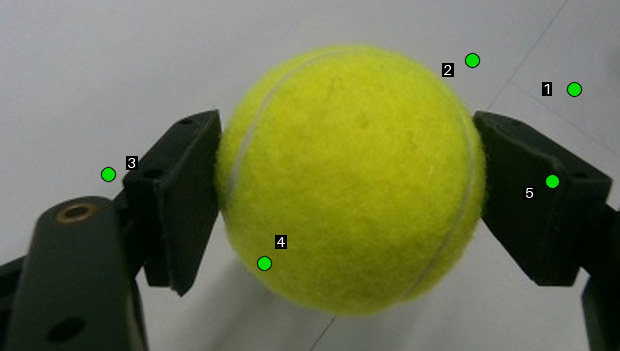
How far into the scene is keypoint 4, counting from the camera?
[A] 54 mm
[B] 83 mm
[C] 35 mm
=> [B] 83 mm
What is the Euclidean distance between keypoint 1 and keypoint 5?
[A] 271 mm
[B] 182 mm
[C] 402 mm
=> [B] 182 mm
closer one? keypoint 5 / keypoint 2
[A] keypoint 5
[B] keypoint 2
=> [A] keypoint 5
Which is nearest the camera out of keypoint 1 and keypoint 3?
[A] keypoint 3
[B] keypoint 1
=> [A] keypoint 3
